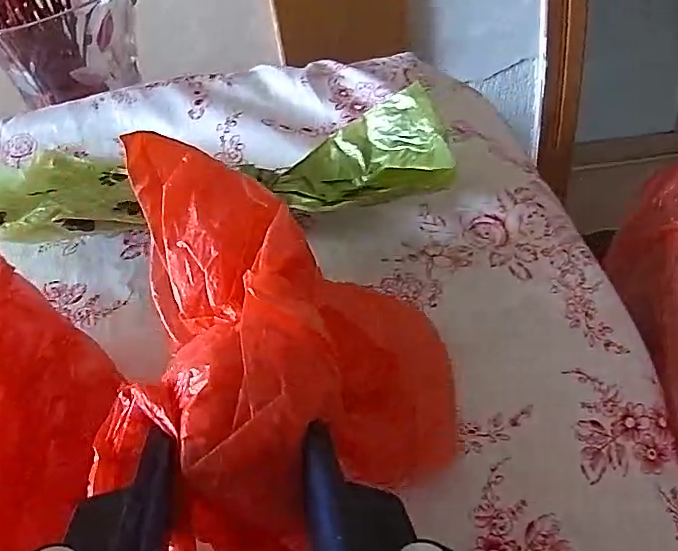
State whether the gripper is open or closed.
The gripper is open, with its two dark fingers apart on either side of the red plastic.
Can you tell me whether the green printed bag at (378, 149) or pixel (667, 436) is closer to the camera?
pixel (667, 436)
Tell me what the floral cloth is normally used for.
It is normally used to cover and protect a table and make it look nice.
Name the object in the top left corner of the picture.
It is a clear glass container with thin reddish sticks standing in it.
